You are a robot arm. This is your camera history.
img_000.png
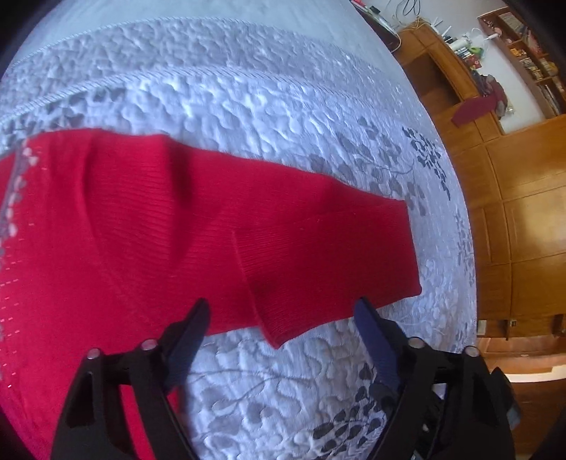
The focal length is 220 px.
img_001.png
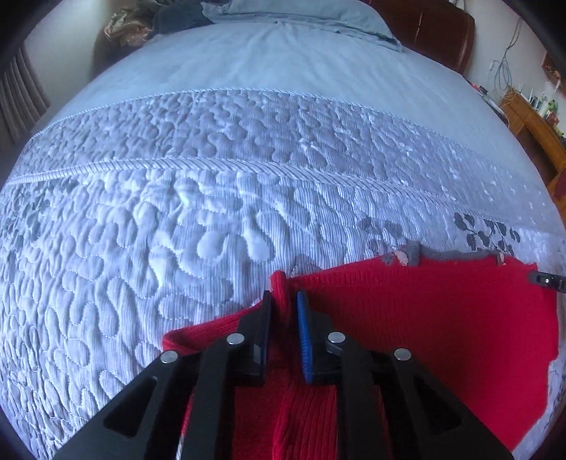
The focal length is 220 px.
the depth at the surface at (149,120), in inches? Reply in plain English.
Approximately 7.8 in.

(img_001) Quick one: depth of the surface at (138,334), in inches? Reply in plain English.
The depth is 4.1 in.

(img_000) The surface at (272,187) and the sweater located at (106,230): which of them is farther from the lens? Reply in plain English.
I think the surface at (272,187).

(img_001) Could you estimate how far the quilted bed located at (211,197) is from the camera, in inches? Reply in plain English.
Somewhere near 6.2 in.

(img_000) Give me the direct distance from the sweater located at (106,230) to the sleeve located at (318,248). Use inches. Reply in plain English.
About 6.1 in apart.

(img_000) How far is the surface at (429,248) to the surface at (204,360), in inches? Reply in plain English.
Straight line: 11.9 in.

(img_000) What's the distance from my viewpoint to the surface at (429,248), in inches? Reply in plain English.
10.1 in from the camera.

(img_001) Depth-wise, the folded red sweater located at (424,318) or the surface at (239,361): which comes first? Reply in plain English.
The surface at (239,361), I think.

